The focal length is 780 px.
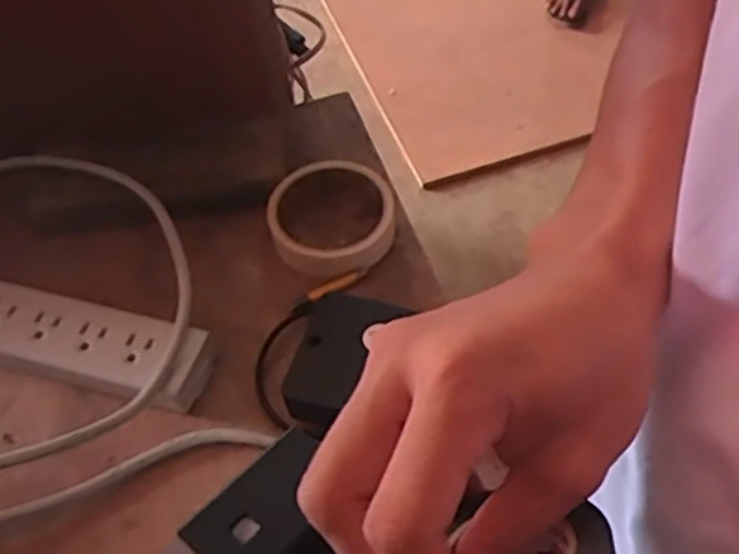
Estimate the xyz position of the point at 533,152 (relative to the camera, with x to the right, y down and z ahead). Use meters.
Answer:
(0.382, -0.289, 1.786)

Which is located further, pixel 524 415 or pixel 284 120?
pixel 284 120

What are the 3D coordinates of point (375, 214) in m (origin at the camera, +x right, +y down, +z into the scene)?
(0.005, -0.047, 0.595)

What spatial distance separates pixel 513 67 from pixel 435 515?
6.383 feet

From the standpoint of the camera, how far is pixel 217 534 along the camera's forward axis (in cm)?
40.5

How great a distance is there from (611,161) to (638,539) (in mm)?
148

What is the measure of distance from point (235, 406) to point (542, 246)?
28.0 cm

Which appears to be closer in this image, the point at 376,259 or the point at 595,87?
the point at 376,259

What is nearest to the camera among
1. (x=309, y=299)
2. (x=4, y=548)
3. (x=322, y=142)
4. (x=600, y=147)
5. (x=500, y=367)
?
(x=500, y=367)

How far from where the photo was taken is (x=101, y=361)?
514 millimetres

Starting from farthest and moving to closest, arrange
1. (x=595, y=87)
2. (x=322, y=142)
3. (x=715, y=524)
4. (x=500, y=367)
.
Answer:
(x=595, y=87), (x=322, y=142), (x=715, y=524), (x=500, y=367)

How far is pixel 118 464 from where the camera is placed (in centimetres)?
49.2

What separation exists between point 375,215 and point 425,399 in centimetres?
38.7

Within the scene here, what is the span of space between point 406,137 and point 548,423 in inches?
64.88

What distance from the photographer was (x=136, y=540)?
466 millimetres

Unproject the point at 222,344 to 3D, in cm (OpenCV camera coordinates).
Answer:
(-9.5, 4.5, 52.7)

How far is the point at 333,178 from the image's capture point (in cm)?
59.3

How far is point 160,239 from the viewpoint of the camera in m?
0.589

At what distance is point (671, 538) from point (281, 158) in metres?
0.424

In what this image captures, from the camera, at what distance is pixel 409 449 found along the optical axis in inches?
8.35

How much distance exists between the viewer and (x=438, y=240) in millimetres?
1631

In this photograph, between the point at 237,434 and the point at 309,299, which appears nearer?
the point at 237,434

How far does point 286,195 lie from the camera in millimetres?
588
